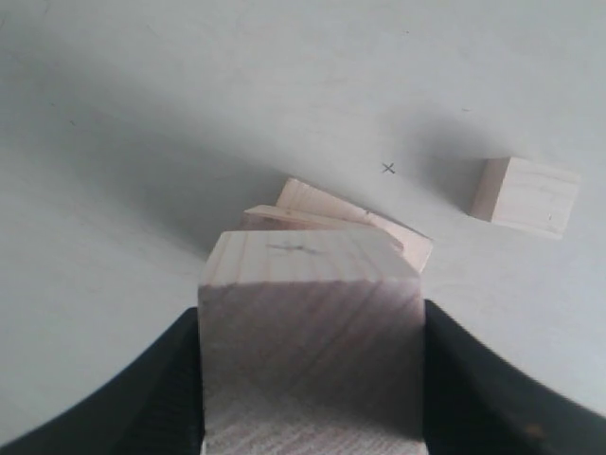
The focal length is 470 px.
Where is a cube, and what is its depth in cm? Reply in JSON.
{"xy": [523, 194], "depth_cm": 26.4}
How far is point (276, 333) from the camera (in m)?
0.10
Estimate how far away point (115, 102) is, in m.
0.31
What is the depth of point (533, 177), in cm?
26.3
